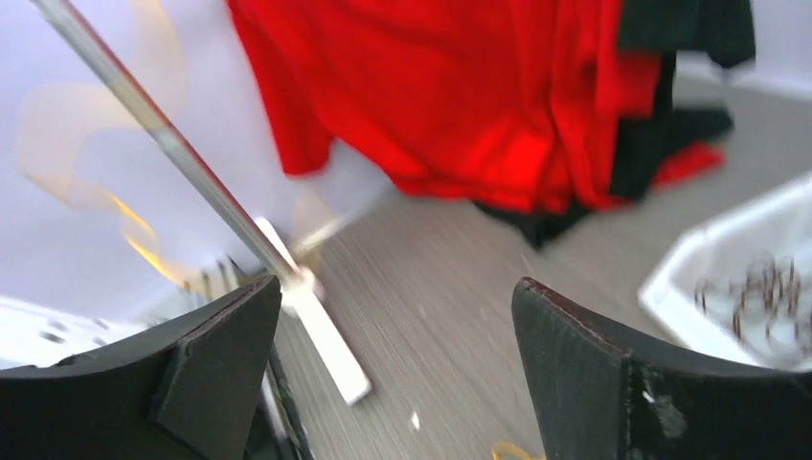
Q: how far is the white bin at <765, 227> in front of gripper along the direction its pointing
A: The white bin at <765, 227>: 13.9 cm.
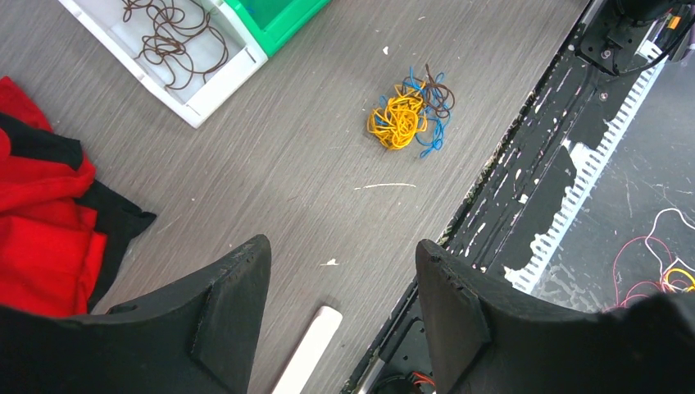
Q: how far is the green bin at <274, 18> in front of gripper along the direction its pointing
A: The green bin at <274, 18>: 33.4 cm.
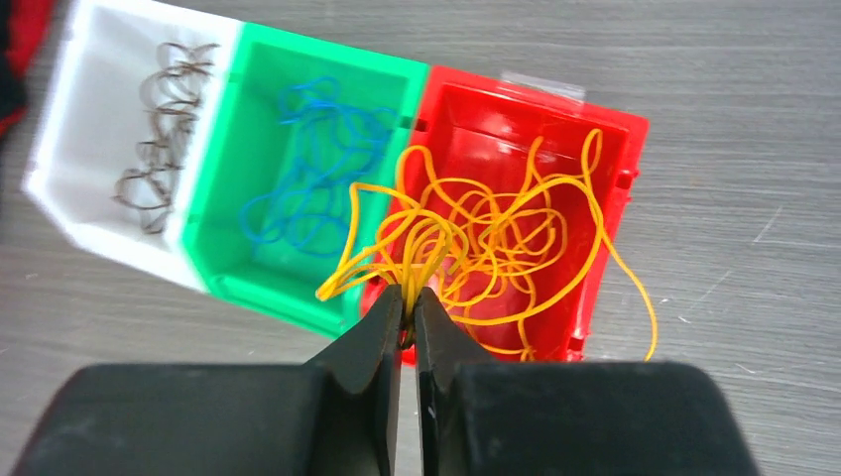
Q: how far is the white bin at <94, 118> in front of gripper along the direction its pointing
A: The white bin at <94, 118>: 18.1 cm.
